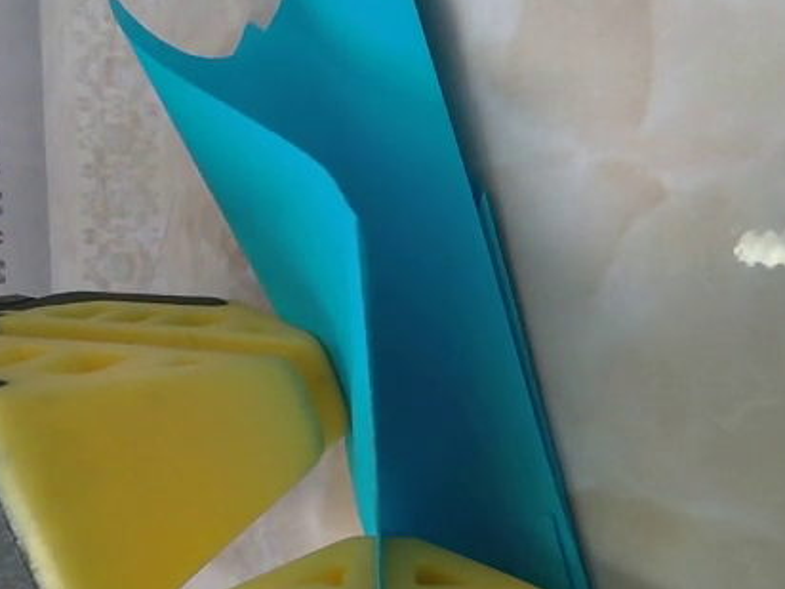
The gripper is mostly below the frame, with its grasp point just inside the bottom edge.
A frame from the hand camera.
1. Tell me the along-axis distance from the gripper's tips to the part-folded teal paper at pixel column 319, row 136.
4 cm
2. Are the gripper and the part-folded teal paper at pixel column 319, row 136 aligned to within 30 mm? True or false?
False
